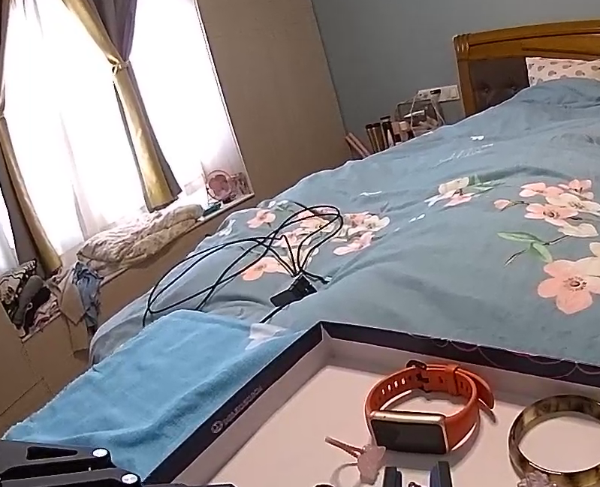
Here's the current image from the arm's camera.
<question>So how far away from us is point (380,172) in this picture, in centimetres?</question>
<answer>124.2 cm</answer>
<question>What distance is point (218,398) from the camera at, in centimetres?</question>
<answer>34.5 cm</answer>
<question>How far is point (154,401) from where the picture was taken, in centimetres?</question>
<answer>37.7 cm</answer>
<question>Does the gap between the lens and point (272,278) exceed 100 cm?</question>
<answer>No</answer>
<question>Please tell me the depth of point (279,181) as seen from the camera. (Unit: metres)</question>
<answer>2.734 m</answer>
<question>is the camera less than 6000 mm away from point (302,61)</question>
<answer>Yes</answer>
